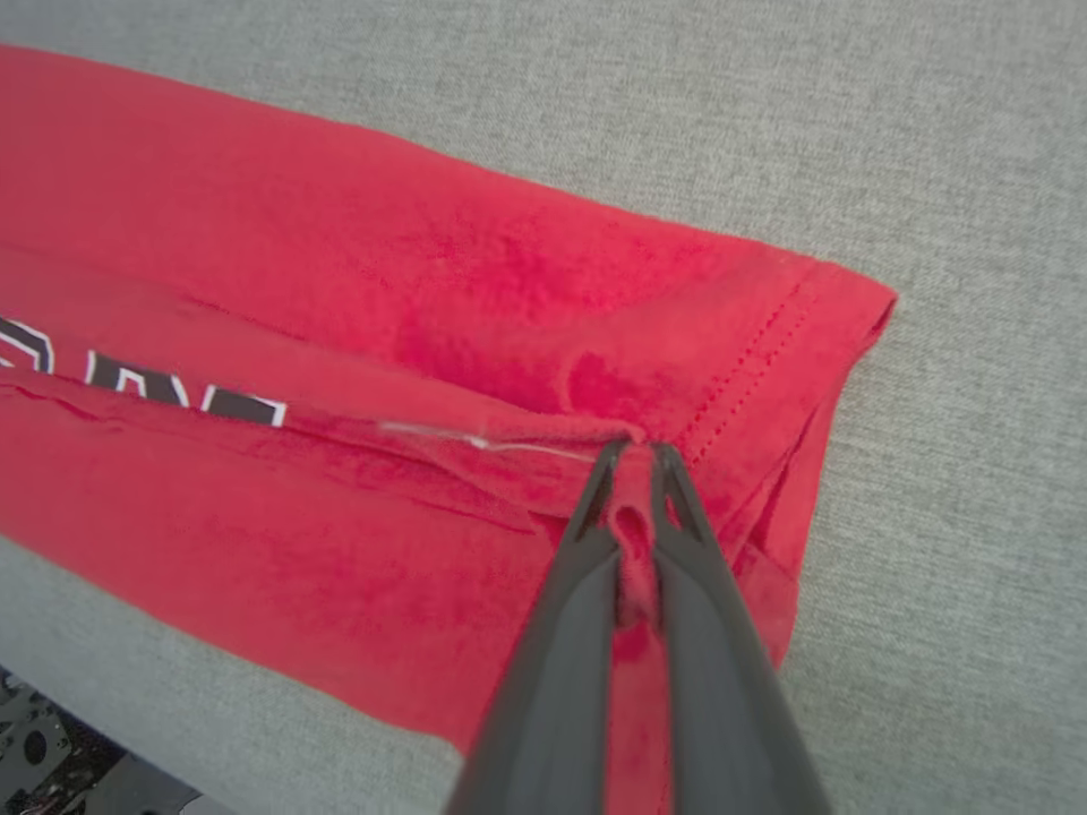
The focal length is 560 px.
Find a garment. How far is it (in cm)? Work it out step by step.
Pixel: (388, 324)
Opposite edges: (248, 657), (399, 139)
Apparent size = √((399 − 248)² + (657 − 139)²) = 540 px
Actual size ≈ 15.2 cm
Depth = focal length × actual size / apparent size = 560 × 15.2 / 540 = 15.8 cm
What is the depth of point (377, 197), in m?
0.153
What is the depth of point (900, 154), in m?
0.134
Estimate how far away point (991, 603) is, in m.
0.119
